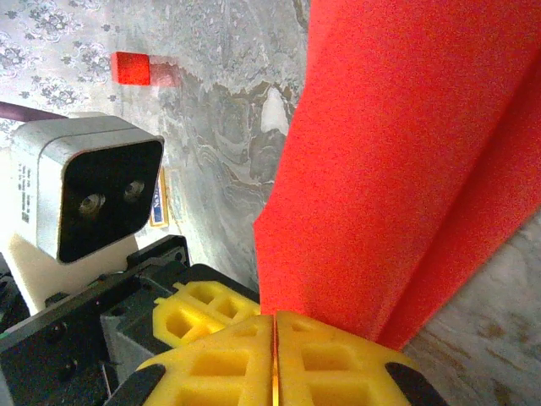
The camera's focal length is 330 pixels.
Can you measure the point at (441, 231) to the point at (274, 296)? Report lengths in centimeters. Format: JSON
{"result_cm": 5.3}

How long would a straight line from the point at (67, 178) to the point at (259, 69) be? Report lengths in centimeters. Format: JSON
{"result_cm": 8.3}

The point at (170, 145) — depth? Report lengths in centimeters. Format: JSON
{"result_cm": 28.7}

